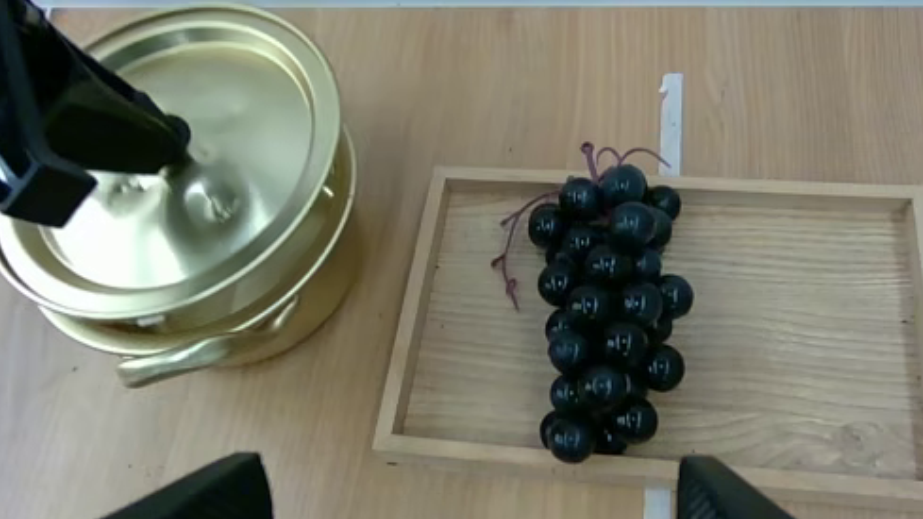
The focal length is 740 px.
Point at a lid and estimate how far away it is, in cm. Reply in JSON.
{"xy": [155, 244], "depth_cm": 31.9}
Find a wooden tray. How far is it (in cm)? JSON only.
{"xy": [818, 387], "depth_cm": 34.8}
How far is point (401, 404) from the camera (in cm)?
35.4
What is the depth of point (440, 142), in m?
0.445
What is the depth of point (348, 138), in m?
0.352
